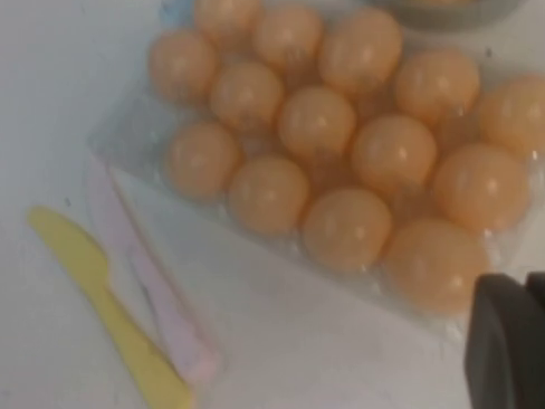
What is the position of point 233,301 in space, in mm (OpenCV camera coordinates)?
(-22, 56, 391)

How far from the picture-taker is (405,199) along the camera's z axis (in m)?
0.34

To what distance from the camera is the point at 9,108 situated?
1.663 feet

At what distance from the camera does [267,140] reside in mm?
392

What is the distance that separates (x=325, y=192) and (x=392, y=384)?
0.10 metres

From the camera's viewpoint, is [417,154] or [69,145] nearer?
[417,154]

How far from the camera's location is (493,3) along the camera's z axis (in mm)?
394

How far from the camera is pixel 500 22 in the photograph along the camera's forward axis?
416 millimetres

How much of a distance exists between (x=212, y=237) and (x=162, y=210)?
1.65 inches

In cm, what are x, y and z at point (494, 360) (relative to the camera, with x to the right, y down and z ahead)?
(3.3, 2.3, 10.3)

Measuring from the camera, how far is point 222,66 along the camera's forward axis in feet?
1.40

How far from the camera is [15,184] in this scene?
0.47m

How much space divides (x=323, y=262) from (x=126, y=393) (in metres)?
0.14

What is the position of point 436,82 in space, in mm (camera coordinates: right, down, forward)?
(85, -64, 353)

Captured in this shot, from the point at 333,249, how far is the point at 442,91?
0.335 feet

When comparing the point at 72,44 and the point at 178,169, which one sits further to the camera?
the point at 72,44

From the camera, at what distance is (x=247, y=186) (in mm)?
363

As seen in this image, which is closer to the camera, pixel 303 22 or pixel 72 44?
pixel 303 22

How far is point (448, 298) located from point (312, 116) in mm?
127

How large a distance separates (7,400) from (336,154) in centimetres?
24.6

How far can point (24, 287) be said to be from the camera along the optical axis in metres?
0.44
